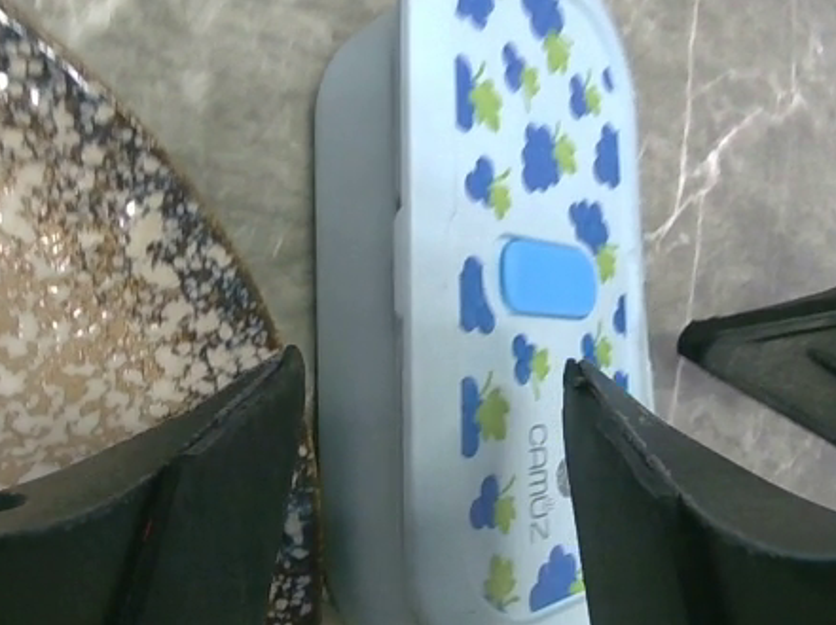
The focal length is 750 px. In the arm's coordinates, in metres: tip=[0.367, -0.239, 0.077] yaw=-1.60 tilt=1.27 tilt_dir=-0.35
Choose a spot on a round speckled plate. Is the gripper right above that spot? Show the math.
Round speckled plate: pixel (12, 302)
Going straight down, the gripper lands at: (416, 375)
Offset right in the image ~ -0.063 m
Offset up in the image ~ 0.012 m
Image right, in the arm's axes = (cos(yaw), sin(yaw)) = (cos(-1.60), sin(-1.60)) = (-0.029, -1.000)
Image up, in the arm's axes = (-sin(yaw), cos(yaw)) = (1.000, -0.029)
Move = offset right * image right + offset up * image up = -0.063 * (-0.029, -1.000) + 0.012 * (1.000, -0.029) = (0.014, 0.063) m
New position = tip + move = (0.367, -0.239) + (0.014, 0.063) = (0.381, -0.176) m
Length of the move = sqrt(0.014**2 + 0.063**2) = 0.065 m
Lined up (within 0.02 m)? 0.065 >= 0.02, so no
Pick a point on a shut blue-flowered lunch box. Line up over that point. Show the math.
Shut blue-flowered lunch box: pixel (522, 262)
Going straight down, the gripper lands at: (416, 375)
Offset right in the image ~ 0.033 m
Offset up in the image ~ 0.031 m
Image right, in the arm's axes = (cos(yaw), sin(yaw)) = (cos(-1.60), sin(-1.60)) = (-0.029, -1.000)
Image up, in the arm's axes = (-sin(yaw), cos(yaw)) = (1.000, -0.029)
Move = offset right * image right + offset up * image up = 0.033 * (-0.029, -1.000) + 0.031 * (1.000, -0.029) = (0.030, -0.034) m
New position = tip + move = (0.367, -0.239) + (0.030, -0.034) = (0.397, -0.273) m
Length of the move = sqrt(0.030**2 + (-0.034)**2) = 0.045 m
Lined up already (within 0.02 m)? 0.045 >= 0.02, so no
